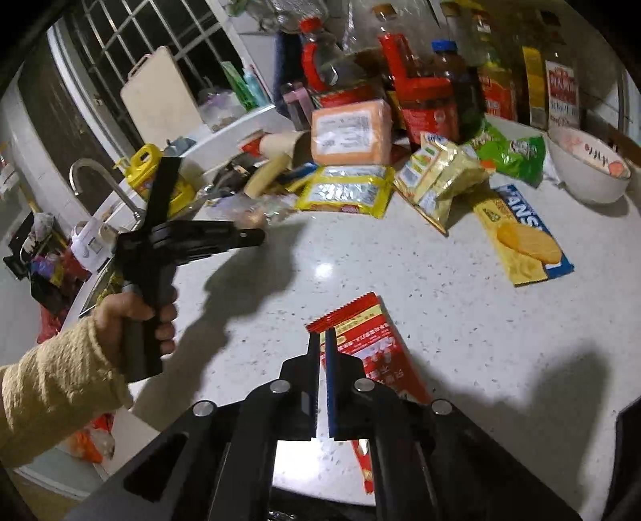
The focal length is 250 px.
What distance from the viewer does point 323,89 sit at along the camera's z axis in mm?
287

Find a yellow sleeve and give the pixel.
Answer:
(52, 384)

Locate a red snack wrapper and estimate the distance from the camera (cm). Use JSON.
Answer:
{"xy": [376, 352], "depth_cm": 15.9}

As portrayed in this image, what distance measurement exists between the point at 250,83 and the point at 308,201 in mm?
407

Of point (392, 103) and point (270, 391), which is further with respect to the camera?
point (392, 103)

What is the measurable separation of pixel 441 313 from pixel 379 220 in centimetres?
12.6

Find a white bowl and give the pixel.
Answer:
[585, 168]

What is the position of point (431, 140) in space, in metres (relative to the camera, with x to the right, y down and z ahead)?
(0.109, -0.138, 0.203)

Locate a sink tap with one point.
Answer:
(111,180)

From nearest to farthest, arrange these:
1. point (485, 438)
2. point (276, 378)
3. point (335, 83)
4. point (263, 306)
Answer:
point (485, 438)
point (276, 378)
point (263, 306)
point (335, 83)

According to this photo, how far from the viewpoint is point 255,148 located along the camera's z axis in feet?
1.542

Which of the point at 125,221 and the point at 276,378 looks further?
the point at 125,221

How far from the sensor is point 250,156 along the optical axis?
0.371 metres

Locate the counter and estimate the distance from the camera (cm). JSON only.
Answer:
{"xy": [460, 320], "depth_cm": 15.7}

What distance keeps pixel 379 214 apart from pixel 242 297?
0.572 feet

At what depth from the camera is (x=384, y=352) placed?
157mm

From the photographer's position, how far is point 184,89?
1.600ft

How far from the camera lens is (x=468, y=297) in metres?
0.165

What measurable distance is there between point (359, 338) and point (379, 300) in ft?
0.130

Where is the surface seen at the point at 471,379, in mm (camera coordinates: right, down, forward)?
(97, 67, 129)

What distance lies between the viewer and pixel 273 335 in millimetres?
212

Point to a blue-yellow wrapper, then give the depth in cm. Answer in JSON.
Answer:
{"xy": [521, 240], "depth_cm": 16.2}

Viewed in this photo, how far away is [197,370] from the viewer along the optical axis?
0.713 feet
